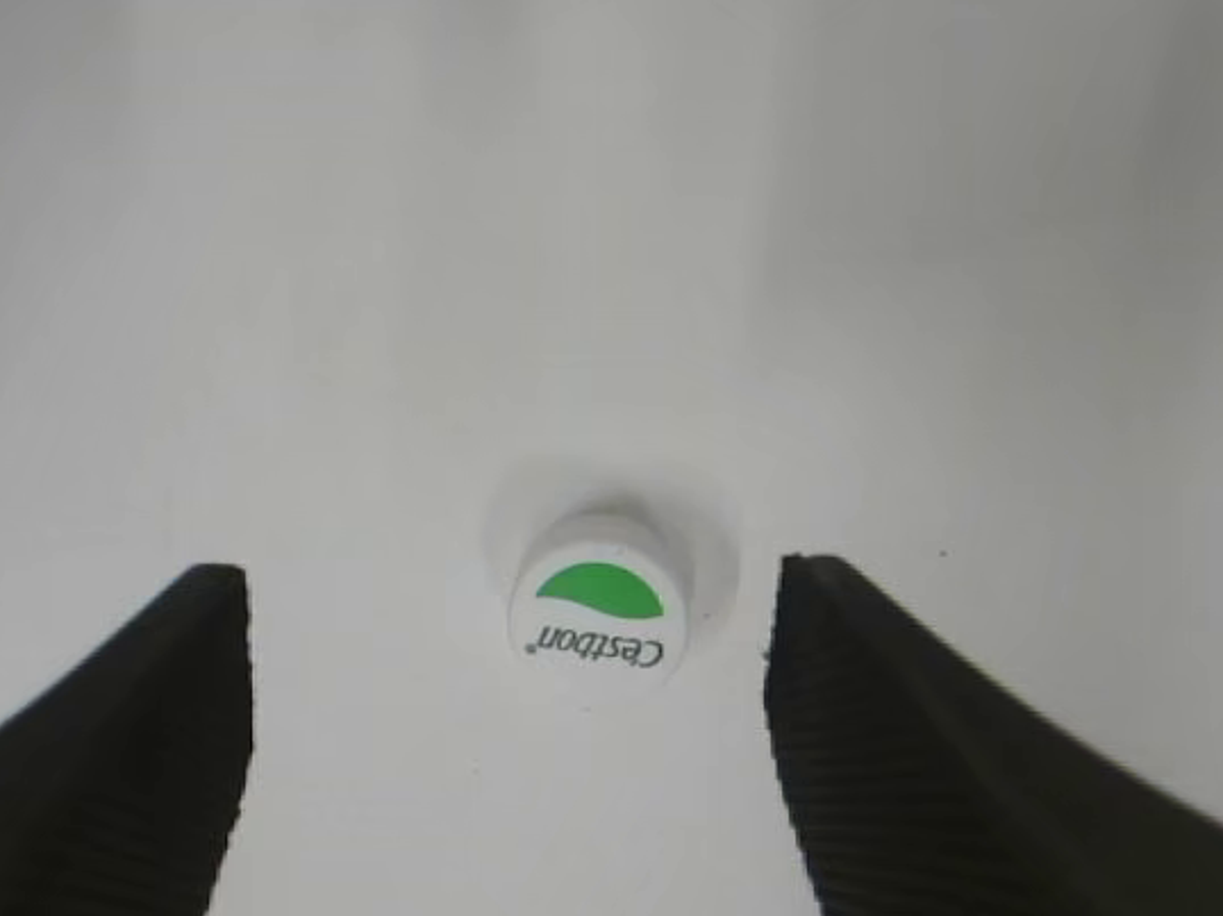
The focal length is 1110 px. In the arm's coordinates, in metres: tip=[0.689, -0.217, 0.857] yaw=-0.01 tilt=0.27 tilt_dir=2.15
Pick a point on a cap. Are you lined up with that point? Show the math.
Cap: pixel (598, 612)
Spot straight below the gripper: (566, 477)
Offset right in the picture ≈ 0.006 m
Offset up in the picture ≈ -0.022 m
Picture right, in the arm's axes = (cos(yaw), sin(yaw)) = (cos(-0.01), sin(-0.01)) = (1.000, -0.010)
Picture up, in the arm's axes = (-sin(yaw), cos(yaw)) = (0.010, 1.000)
Move = offset right × picture right + offset up × picture up = 0.006 × (1.000, -0.010) + (-0.022) × (0.010, 1.000) = (0.006, -0.022) m
Target = tip + move = (0.689, -0.217) + (0.006, -0.022) = (0.695, -0.239) m
Distance to move = √(0.006² + (-0.022)²) = 0.023 m
Lined up (within 0.02 m)? 0.023 ≥ 0.02, so no
